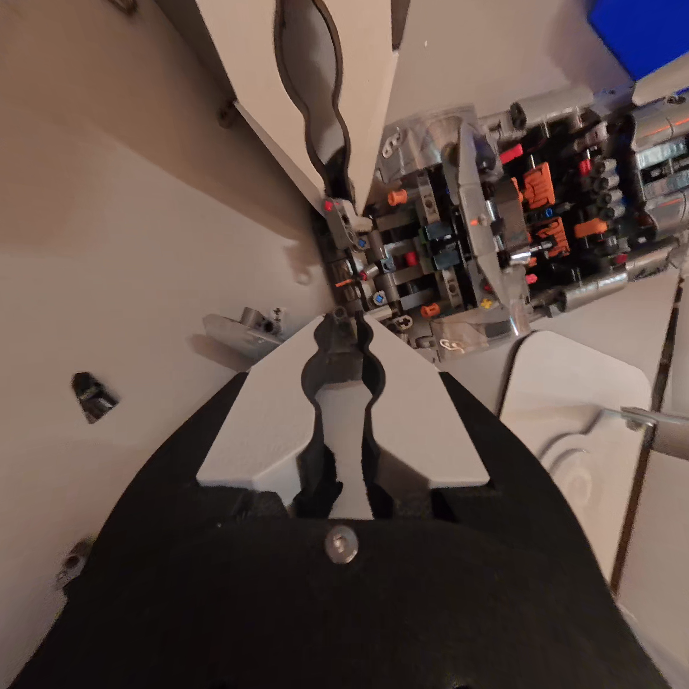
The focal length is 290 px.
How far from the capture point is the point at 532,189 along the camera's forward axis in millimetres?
179

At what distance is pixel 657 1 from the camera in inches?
7.94

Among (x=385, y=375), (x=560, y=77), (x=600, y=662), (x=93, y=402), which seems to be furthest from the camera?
(x=560, y=77)

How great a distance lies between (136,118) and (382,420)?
0.180 m

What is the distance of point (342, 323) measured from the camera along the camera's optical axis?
0.536 ft

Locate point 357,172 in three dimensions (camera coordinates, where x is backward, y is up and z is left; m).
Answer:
(-0.131, 0.078, -0.006)

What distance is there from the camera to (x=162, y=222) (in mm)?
144

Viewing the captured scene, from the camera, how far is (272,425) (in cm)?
7.6

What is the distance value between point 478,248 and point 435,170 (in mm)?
77

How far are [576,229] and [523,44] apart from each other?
0.154m

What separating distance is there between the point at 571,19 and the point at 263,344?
1.113ft

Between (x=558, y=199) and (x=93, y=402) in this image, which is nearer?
(x=93, y=402)

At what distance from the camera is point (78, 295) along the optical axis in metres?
0.134

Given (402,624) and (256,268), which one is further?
(256,268)

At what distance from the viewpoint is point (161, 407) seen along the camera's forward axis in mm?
146

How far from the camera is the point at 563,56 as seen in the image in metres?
0.221

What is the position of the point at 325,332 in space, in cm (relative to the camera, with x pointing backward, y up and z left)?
(-12.1, 0.5, 0.8)

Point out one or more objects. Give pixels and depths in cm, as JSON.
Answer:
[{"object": "dark connector", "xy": [341, 335], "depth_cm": 16.5}]
